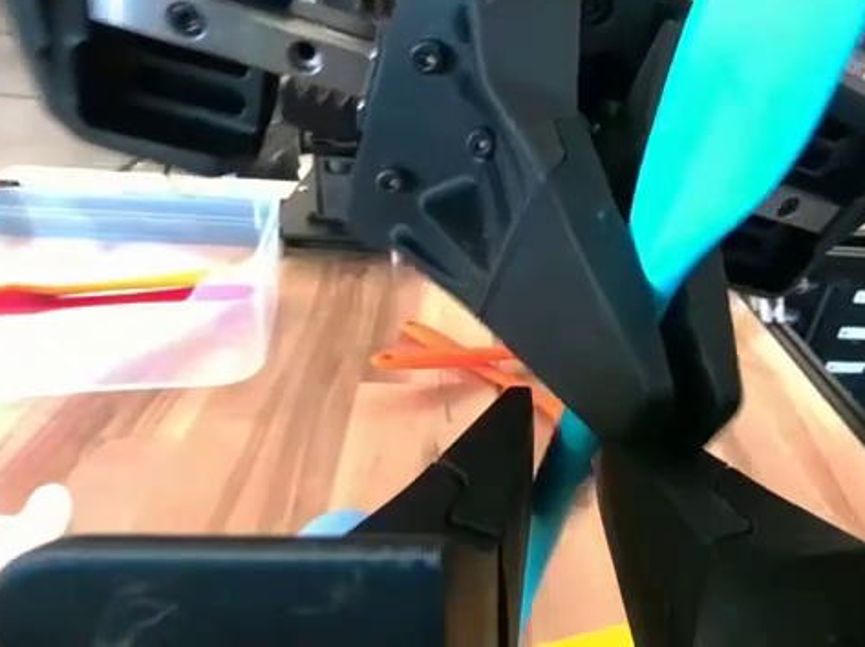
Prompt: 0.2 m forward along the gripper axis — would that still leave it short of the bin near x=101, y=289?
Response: Yep.

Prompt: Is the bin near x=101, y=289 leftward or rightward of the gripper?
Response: That's left.

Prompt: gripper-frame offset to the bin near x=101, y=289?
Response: The gripper should go 0.267 m to the left, 0.051 m down and 0.258 m forward.

